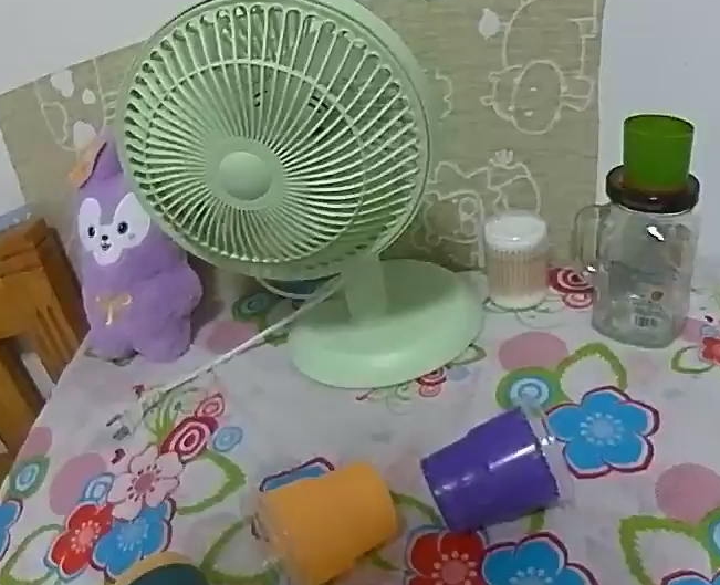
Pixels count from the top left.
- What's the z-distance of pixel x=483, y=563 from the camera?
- 0.396 meters.
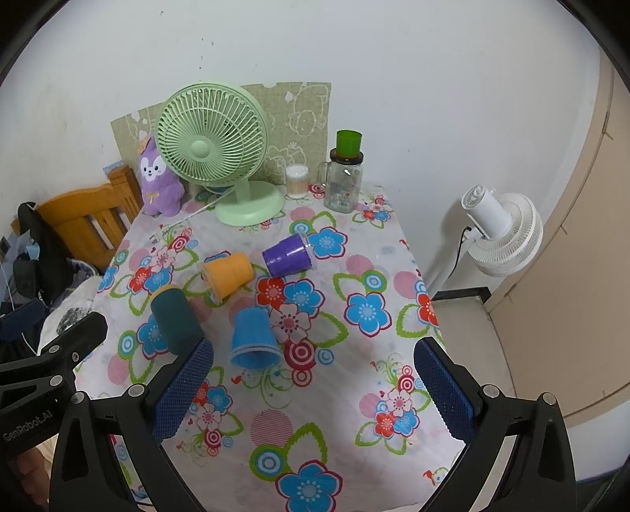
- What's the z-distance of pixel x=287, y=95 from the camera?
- 0.465 meters.
